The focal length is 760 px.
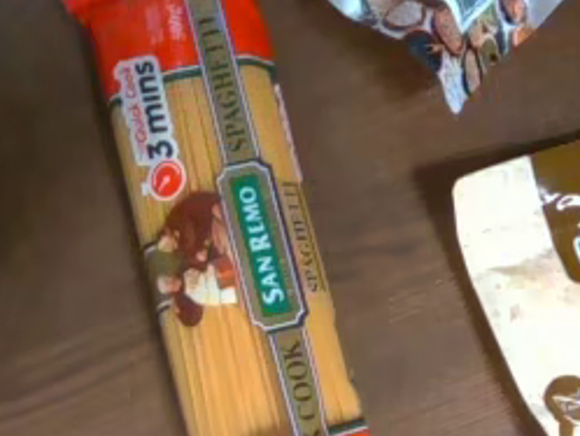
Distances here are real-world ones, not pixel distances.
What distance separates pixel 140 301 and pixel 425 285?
0.143 metres

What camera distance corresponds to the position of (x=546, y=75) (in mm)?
380

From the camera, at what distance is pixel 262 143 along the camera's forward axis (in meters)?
0.364

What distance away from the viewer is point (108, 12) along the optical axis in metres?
0.393

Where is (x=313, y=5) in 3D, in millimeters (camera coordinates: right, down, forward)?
(13, -112, 408)

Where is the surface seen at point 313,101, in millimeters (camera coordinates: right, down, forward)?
(13, -60, 396)

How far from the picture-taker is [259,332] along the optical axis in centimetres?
33.8

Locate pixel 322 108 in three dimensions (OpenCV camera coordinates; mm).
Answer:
(18, -56, 395)

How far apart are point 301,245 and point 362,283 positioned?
0.040 m

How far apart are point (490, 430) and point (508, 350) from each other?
0.039 meters

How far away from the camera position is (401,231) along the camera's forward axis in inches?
14.73

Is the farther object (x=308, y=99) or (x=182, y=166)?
(x=308, y=99)

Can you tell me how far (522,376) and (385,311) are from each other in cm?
7.2

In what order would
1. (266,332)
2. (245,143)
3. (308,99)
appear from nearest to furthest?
(266,332) < (245,143) < (308,99)

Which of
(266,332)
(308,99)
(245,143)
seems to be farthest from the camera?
(308,99)

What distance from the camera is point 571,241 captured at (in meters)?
0.347

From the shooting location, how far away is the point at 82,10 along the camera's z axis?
1.315 ft

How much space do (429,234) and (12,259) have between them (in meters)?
0.215

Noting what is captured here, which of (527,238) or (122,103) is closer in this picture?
(527,238)

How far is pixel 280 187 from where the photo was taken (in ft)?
1.179

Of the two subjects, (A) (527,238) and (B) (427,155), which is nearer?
(A) (527,238)

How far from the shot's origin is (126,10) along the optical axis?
388 millimetres

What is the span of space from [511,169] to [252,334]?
14.6 cm
